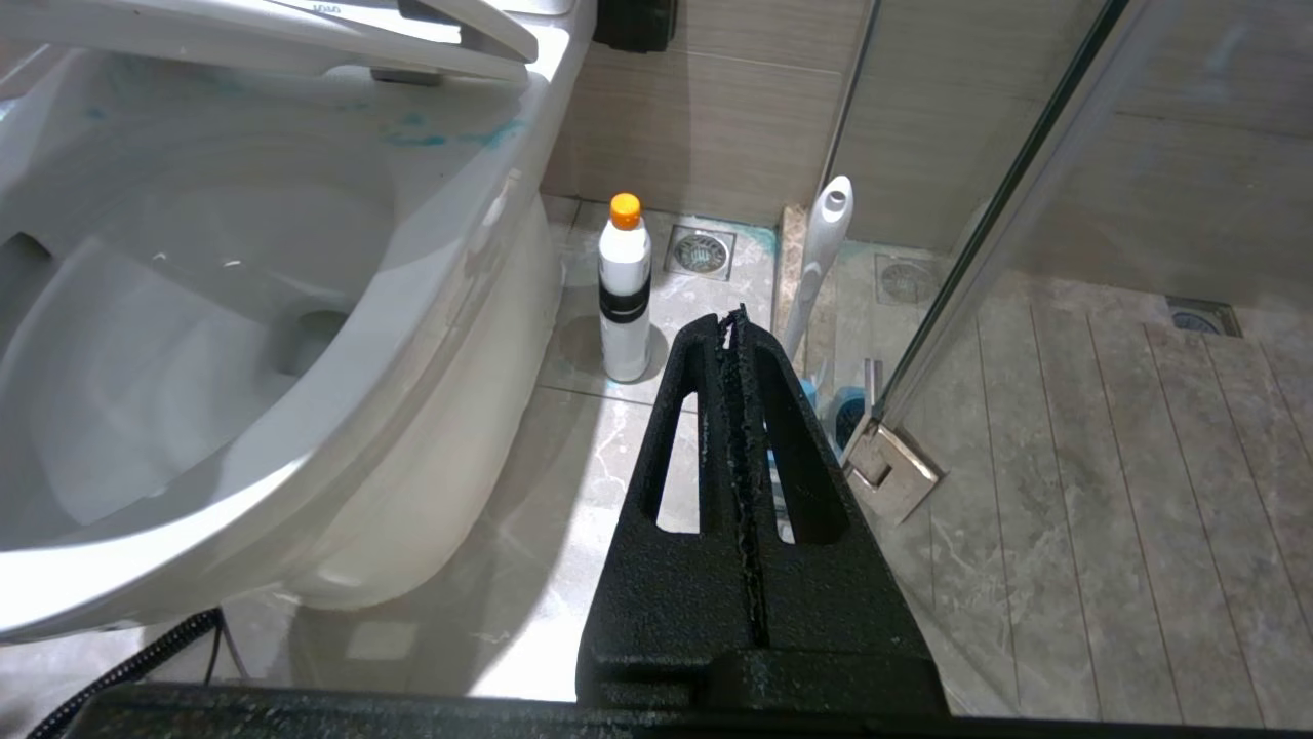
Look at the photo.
**In this picture, how far from the camera is the cleaner at pixel (625, 289), in cm? Roughly is fine. Digits only.**
74

**Check whether the cleaner at pixel (625, 289) measures more than 9 cm from side to side. Write 1 for yes and 0 for no.**
0

